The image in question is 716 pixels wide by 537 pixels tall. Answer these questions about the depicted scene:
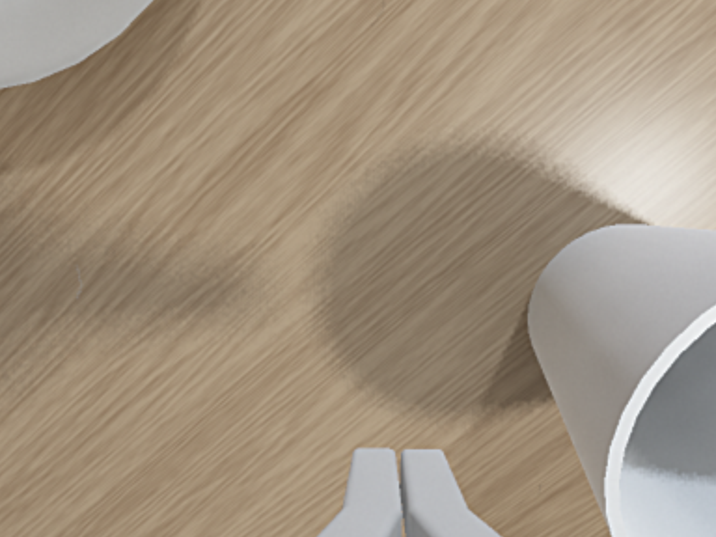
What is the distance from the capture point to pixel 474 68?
8.11 inches

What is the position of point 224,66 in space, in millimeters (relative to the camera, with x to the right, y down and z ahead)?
(-43, -64, 204)

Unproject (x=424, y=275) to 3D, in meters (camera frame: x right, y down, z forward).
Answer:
(0.024, 0.003, 0.222)

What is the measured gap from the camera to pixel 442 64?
206 millimetres

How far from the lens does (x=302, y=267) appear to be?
22.0 centimetres

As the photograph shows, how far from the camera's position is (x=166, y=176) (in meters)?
0.211

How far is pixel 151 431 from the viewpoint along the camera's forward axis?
0.233 meters

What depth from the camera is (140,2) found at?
18.1cm

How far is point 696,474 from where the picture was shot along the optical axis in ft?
0.598

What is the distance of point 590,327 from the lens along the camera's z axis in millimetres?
156

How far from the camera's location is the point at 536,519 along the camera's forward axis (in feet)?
0.812
